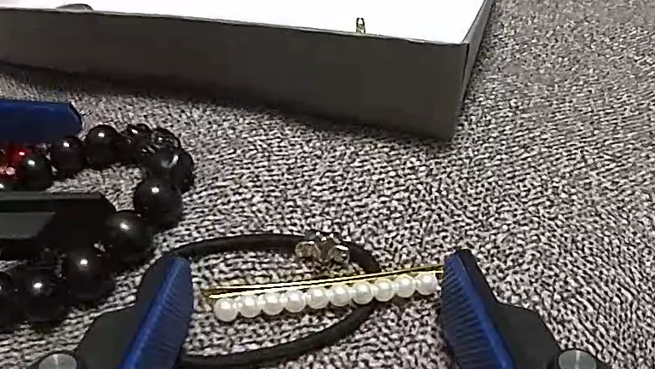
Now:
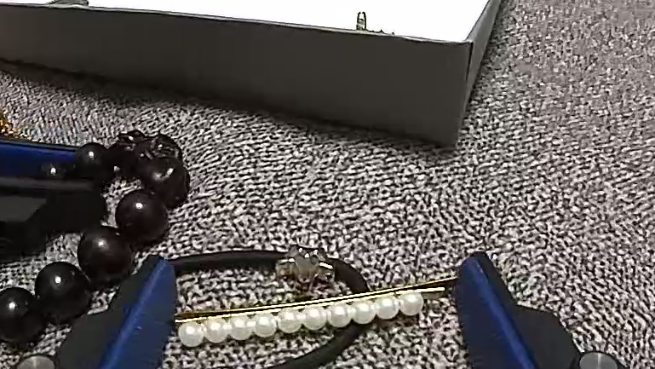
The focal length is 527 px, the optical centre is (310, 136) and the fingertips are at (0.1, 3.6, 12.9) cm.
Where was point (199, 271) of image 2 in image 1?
[223, 252]
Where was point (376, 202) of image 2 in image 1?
[382, 191]
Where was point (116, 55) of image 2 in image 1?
[123, 57]
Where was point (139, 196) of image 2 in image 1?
[154, 181]
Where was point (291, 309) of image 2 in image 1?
[317, 287]
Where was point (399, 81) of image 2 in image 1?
[398, 80]
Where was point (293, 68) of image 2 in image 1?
[301, 69]
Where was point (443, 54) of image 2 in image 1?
[441, 55]
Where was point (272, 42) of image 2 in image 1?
[276, 44]
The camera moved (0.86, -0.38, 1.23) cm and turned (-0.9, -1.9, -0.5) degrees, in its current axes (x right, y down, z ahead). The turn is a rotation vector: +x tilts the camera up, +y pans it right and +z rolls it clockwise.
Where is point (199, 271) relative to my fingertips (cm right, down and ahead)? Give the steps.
In image 1: (223, 252)
Lens distortion: small
With the camera's turn undone = (223, 252) rotated by (0.9, 1.9, 0.5) degrees = (240, 242)
Parallax in x = 240 - 199 = 41 px
Pixels from centre = 240 - 310 = -70 px
Depth = (focal length × move right - pixels from centre × move ahead) / parallax = (527 × 0.86 - (-70) × 1.23) / 41 = (453.22 - (-86.1)) / 41 = 539.32 / 41 = 13.2 cm
Right of the camera ≈ -2.9 cm
Down from the camera ≈ 3.5 cm
From the fingertips = (right, down, depth) - fingertips = (-2.9, 3.5, 13.2) - (0.1, 3.6, 12.9) = (-3.0, -0.1, 0.3) cm
Between the fingers? maybe
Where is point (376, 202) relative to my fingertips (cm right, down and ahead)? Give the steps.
In image 1: (382, 191)
Lens distortion: small
With the camera's turn undone = (382, 191) rotated by (0.9, 1.9, 0.5) degrees = (399, 184)
Parallax in x = 399 - 376 = 23 px
Pixels from centre = 399 - 310 = 89 px
Depth = (focal length × move right - pixels from centre × move ahead) / parallax = (527 × 0.86 - 89 × 1.23) / 23 = (453.22 - 109.47) / 23 = 343.75 / 23 = 14.9 cm
Right of the camera = (x - centre x) × depth / focal length = (376 - 310) × 14.9 / 527 = 1.9 cm
Down from the camera = (y - centre y) × depth / focal length = (202 - 136) × 14.9 / 527 = 1.9 cm
From the fingertips = (right, down, depth) - fingertips = (1.9, 1.9, 14.9) - (0.1, 3.6, 12.9) = (1.8, -1.7, 2.0) cm
Between the fingers? no
